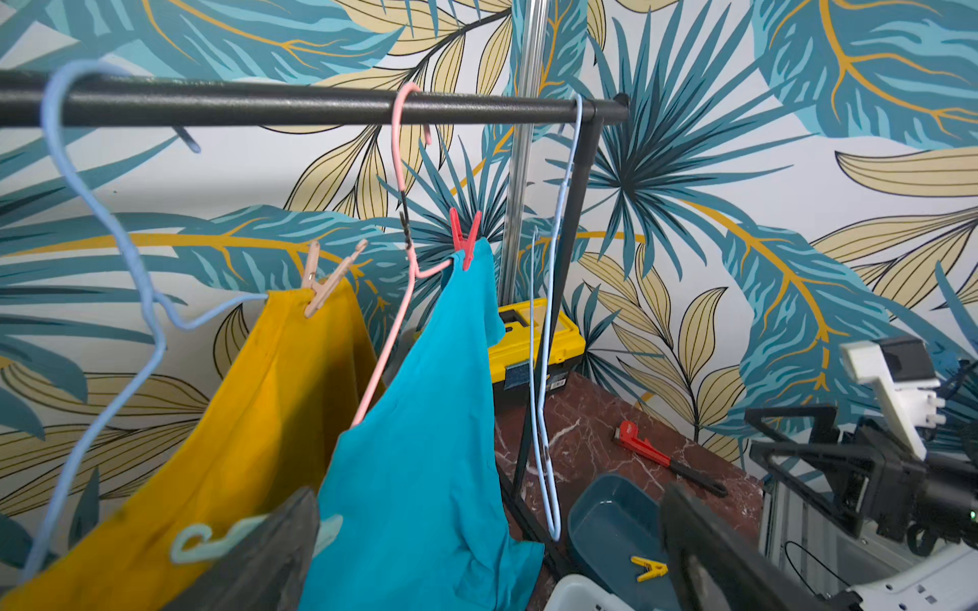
Query: distance gripper fingertips→the tan clothespin near <324, 289>?
Result: around 242 mm
Query: Robot, how far are your fingertips from the red clothespin near <463, 243>?
Result: around 257 mm
Query: Which is closer to the gripper's fingertips, the yellow t-shirt near <256, 450> or the turquoise t-shirt near <423, 550>?
Result: the yellow t-shirt
